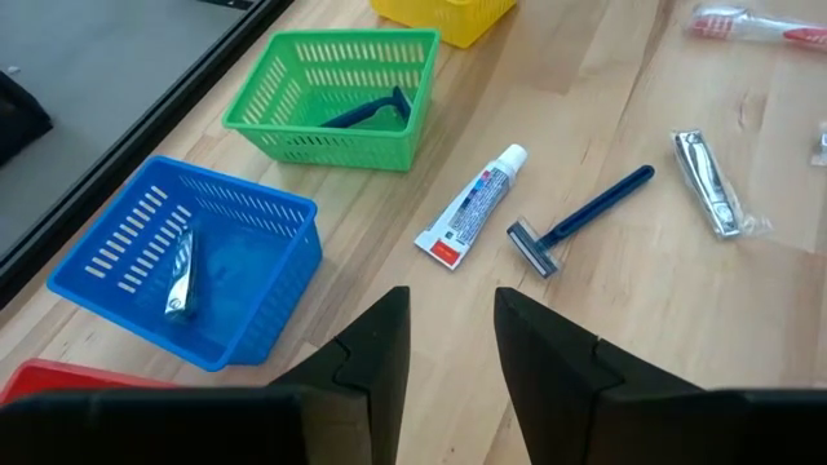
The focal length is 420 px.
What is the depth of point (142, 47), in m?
2.099
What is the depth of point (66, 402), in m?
0.035
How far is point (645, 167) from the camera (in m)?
0.291
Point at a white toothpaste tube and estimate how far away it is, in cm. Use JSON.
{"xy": [446, 239], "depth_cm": 29.0}
